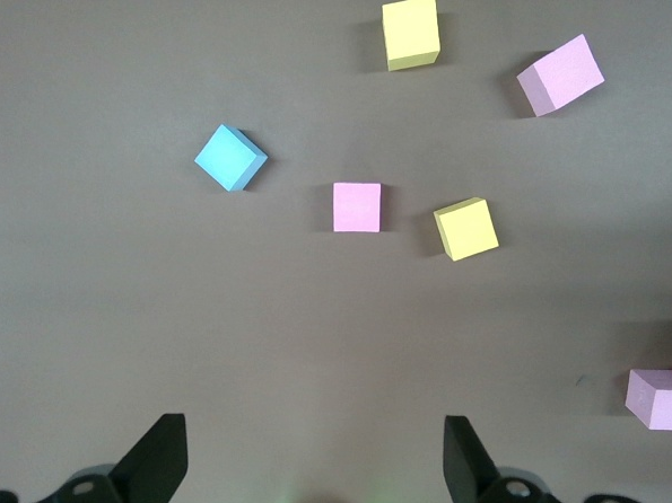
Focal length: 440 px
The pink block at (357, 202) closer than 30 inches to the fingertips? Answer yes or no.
Yes

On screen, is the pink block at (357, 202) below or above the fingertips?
Above

